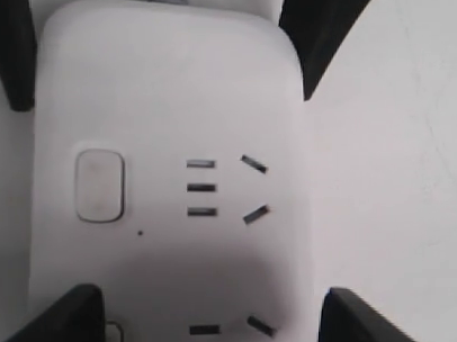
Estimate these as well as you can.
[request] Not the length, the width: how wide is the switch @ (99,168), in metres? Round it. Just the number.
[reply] 0.01
